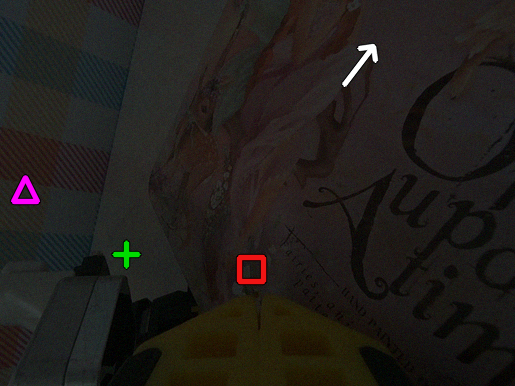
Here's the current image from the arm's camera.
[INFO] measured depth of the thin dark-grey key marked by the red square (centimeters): 11
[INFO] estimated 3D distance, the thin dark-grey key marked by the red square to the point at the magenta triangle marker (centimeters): 61
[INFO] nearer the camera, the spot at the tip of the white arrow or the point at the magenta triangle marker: spot at the tip of the white arrow
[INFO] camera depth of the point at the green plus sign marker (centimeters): 44
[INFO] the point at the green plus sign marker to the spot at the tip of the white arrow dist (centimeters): 43
